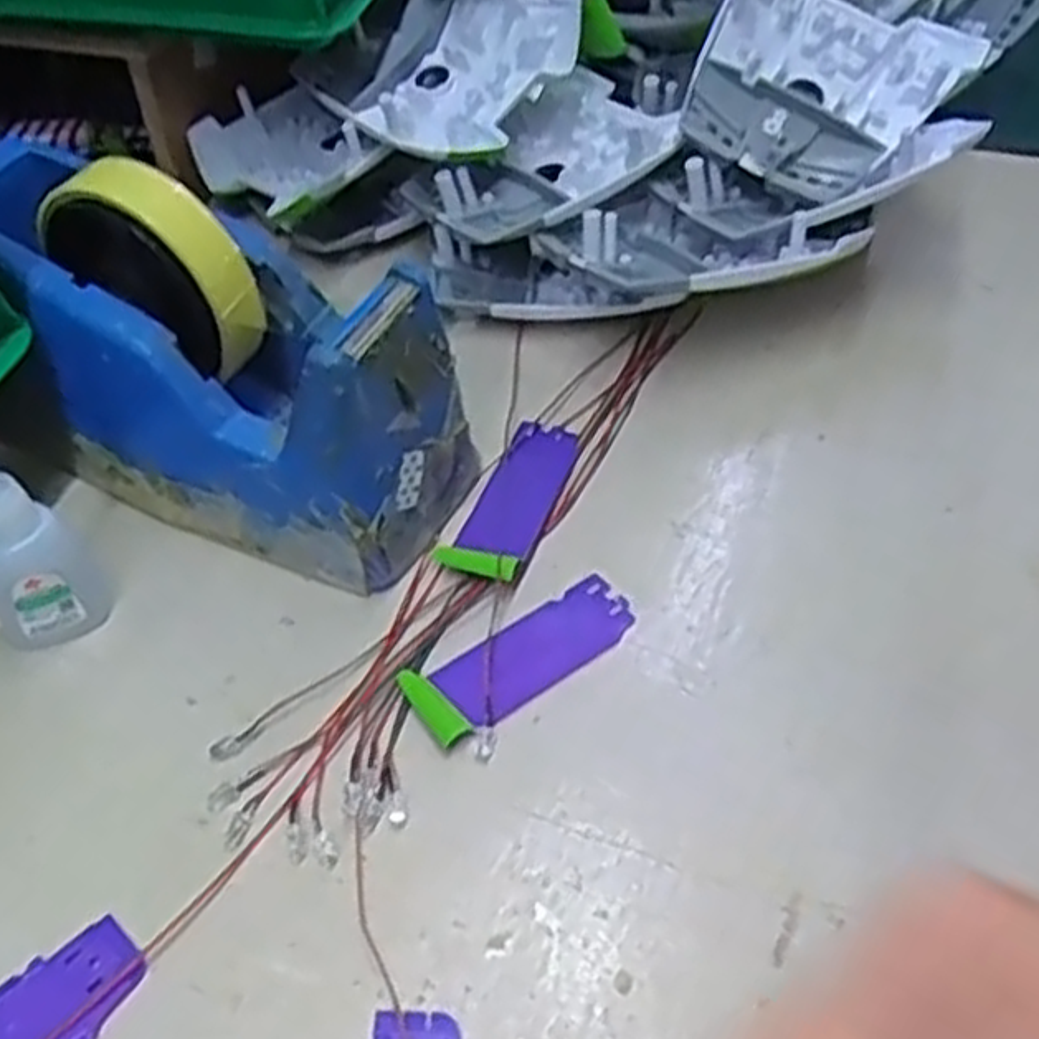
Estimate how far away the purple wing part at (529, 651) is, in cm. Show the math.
Edge pixels: (415, 715), (628, 602)
Actual size ≈ 7.7 cm
Apparent size = √((628 − 415)² + (715 − 602)²) = 241 px
Focal length ≈ 1150 px
Distance = focal length × actual size ÷ apparent size = 1150 × 7.7 ÷ 241 = 36.7 cm
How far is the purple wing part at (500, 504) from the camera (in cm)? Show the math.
Edge pixels: (566, 429), (466, 574)
Actual size ≈ 6.3 cm
Apparent size = √((566 − 466)² + (574 − 429)²) = 176 px
Distance = focal length × actual size ÷ apparent size = 1150 × 6.3 ÷ 176 = 41.2 cm
